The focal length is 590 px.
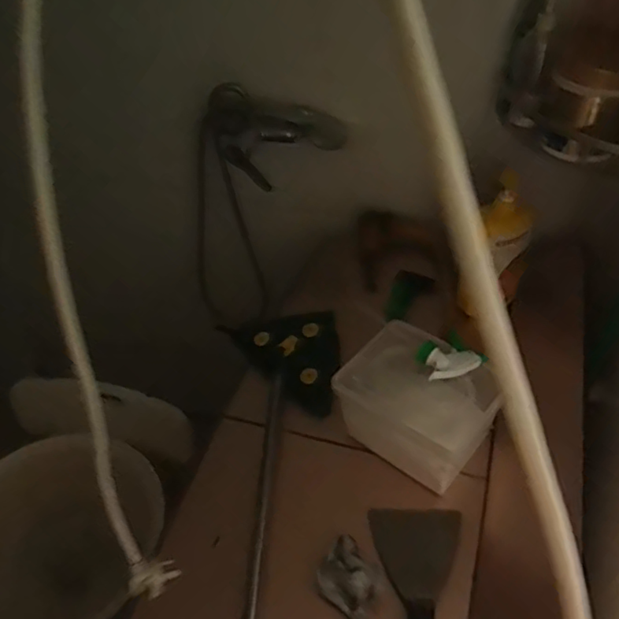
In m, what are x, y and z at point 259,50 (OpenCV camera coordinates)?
(-0.092, -0.479, 1.105)

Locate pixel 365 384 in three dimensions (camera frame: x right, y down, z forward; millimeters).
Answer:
(72, 97, 766)

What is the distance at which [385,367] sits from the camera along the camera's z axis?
76.4 cm

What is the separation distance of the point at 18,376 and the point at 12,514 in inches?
10.54

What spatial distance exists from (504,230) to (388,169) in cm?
29.8

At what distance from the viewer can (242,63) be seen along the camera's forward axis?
109.3 cm

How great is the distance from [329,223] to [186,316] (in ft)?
1.759

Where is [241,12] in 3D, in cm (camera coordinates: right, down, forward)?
(-11.7, -50.8, 102.7)

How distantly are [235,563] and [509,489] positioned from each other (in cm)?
35.4

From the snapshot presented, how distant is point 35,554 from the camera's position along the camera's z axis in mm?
1056

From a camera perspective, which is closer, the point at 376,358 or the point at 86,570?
the point at 376,358

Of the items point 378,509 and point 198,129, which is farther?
point 198,129

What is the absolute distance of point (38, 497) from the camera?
3.719 feet

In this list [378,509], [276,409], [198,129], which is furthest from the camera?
[198,129]

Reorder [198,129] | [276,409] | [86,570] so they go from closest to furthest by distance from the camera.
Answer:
[276,409] → [86,570] → [198,129]

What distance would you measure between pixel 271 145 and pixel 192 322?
24.75 inches

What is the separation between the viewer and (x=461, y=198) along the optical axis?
5.82 inches

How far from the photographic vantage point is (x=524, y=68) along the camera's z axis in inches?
34.69

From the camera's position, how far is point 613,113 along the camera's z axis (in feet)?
2.554

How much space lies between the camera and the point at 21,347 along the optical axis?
1169 mm

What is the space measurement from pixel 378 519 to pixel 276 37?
87.2cm

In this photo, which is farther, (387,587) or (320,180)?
(320,180)

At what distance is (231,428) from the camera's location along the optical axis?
835 millimetres
